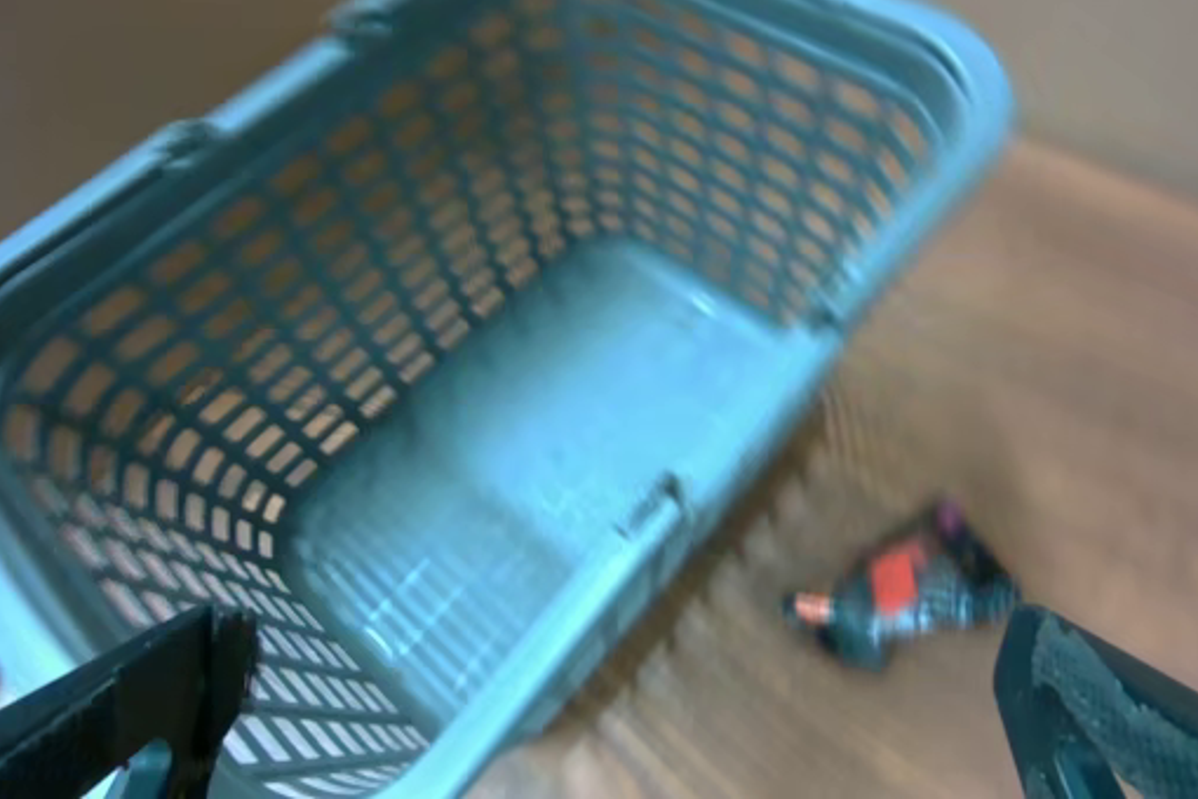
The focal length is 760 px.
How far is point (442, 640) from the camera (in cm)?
47.4
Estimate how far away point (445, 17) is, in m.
0.420
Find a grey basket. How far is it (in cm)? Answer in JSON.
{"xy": [369, 384], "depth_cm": 52.3}
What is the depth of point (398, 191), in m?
0.456
